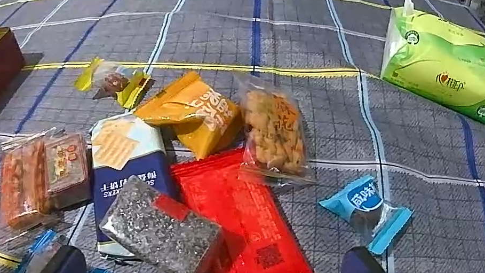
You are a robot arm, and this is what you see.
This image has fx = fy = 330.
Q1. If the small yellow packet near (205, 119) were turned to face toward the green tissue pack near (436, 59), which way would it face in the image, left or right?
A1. right

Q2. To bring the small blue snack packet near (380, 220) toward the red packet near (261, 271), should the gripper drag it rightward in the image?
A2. no

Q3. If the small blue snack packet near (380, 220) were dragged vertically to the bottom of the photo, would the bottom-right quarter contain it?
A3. yes

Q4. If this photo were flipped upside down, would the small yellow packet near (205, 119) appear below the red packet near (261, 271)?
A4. yes

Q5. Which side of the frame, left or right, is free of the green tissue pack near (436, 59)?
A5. left

